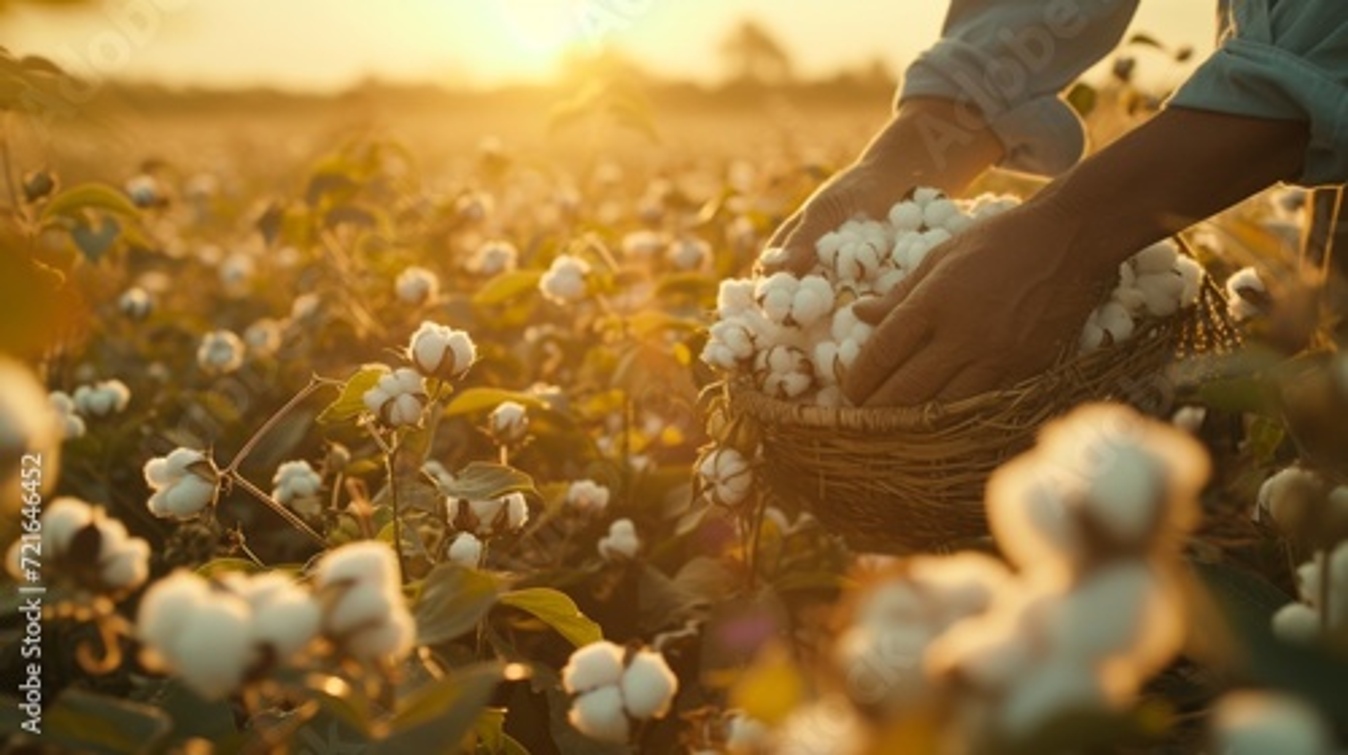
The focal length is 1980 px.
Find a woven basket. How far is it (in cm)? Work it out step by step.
Location: (953, 440)
Edge pixels: (775, 494), (1233, 338)
Span in pixels = √((1233 - 775)² + (494 - 338)²) = 484 px
Physical span ≈ 33.1 cm
Distance = focal length × physical span / span in pixels = 1980 × 33.1 / 484 = 135.4 cm
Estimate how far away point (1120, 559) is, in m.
0.751
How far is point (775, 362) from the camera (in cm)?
138.1
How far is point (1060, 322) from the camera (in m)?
1.322
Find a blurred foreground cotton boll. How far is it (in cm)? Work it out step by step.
Location: (1095, 489)
Edge pixels: (990, 519), (1206, 457)
Span in pixels = √((1206 - 990)² + (519 - 457)²) = 225 px
Physical span ≈ 8.6 cm
Distance = focal length × physical span / span in pixels = 1980 × 8.6 / 225 = 75.7 cm
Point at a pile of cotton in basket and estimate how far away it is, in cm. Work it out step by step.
Location: (869, 265)
Edge pixels: (713, 324), (1192, 260)
Span in pixels = √((1192 - 713)² + (324 - 260)²) = 483 px
Physical span ≈ 34.1 cm
Distance = focal length × physical span / span in pixels = 1980 × 34.1 / 483 = 139.8 cm
